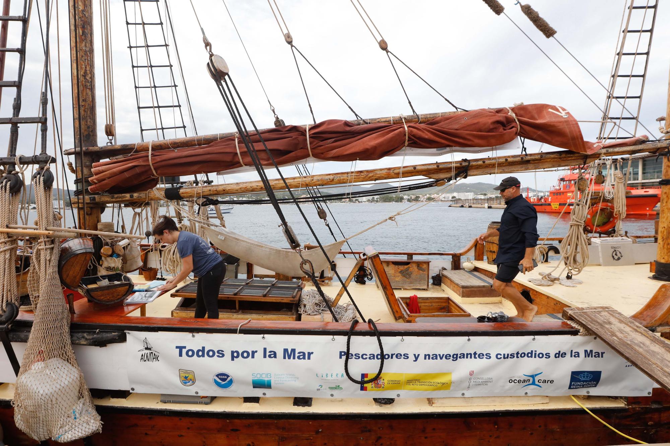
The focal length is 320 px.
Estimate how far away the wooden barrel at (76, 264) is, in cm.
232.4
